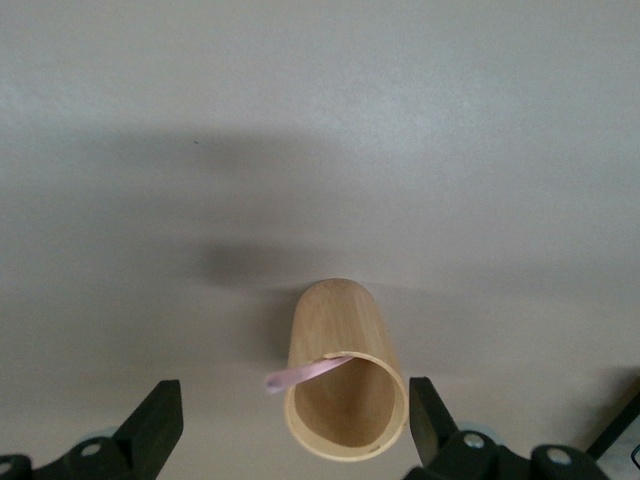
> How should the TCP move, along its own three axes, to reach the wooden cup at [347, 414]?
Right 3 cm, then down 9 cm, then forward 12 cm.
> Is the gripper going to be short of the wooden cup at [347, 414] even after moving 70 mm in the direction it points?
Yes.
